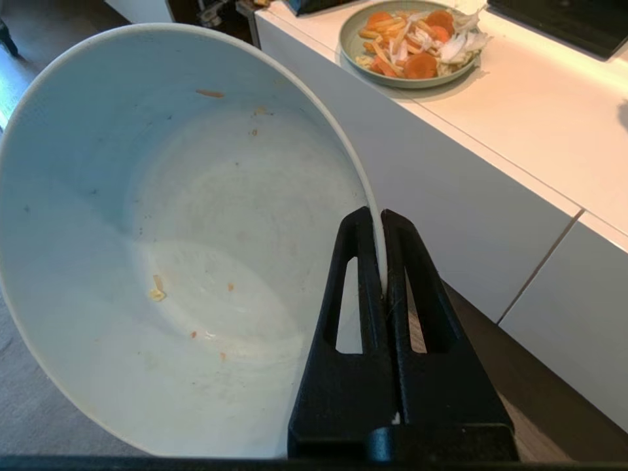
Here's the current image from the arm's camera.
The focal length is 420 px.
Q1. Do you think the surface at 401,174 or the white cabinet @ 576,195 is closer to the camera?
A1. Of the white cabinet @ 576,195 and the surface at 401,174, the one nearer the lens is the white cabinet @ 576,195.

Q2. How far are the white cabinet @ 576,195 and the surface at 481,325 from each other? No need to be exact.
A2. The white cabinet @ 576,195 and the surface at 481,325 are 40 cm apart.

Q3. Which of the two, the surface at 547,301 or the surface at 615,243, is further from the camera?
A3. Of the surface at 547,301 and the surface at 615,243, the one farther from the camera is the surface at 547,301.

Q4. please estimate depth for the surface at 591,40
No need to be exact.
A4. Looking through the camera, the surface at 591,40 is about 56 cm away.

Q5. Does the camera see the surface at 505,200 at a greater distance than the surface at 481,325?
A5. no

